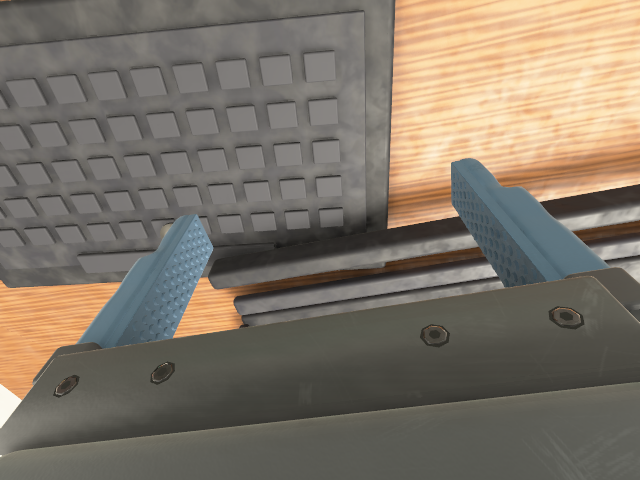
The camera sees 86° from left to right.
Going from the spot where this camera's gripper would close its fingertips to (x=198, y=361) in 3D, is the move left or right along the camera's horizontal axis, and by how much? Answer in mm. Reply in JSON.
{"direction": "left", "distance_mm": 24}

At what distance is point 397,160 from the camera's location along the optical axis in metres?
0.571

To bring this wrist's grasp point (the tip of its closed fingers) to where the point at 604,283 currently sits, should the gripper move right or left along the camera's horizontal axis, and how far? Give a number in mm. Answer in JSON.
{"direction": "right", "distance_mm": 59}

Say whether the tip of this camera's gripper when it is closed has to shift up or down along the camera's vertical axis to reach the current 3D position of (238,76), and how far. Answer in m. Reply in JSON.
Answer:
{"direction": "up", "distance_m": 0.209}

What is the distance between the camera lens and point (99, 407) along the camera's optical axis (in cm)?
6.2

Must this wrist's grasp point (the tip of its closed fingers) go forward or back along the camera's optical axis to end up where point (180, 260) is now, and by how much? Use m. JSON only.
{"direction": "back", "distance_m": 0.018}

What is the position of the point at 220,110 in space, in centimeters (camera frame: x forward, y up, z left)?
(50.1, 19.0, 14.6)

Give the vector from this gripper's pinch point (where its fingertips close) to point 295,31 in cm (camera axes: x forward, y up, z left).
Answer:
(29.1, 25.6, 3.3)

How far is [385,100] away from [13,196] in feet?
2.102

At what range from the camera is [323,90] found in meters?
0.484

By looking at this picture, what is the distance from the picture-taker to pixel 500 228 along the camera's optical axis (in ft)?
0.329

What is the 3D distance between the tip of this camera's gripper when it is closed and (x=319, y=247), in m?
0.437

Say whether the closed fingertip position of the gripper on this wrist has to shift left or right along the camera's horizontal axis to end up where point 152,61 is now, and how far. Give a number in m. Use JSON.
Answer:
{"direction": "left", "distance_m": 0.229}

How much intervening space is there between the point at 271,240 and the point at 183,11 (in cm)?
36.2

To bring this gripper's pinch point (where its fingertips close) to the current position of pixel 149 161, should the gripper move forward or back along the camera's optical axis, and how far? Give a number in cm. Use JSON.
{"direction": "forward", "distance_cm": 38.8}

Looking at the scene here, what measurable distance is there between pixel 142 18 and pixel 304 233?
0.385 meters

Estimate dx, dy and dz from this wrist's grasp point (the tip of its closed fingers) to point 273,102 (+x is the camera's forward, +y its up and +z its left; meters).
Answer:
(0.342, 0.184, 0.068)

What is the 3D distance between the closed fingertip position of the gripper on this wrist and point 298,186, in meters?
0.417

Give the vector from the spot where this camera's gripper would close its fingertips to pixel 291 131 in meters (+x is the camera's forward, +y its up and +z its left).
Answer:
(0.365, 0.150, 0.044)

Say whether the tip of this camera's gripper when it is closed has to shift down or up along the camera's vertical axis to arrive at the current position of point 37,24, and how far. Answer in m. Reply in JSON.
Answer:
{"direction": "up", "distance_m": 0.268}
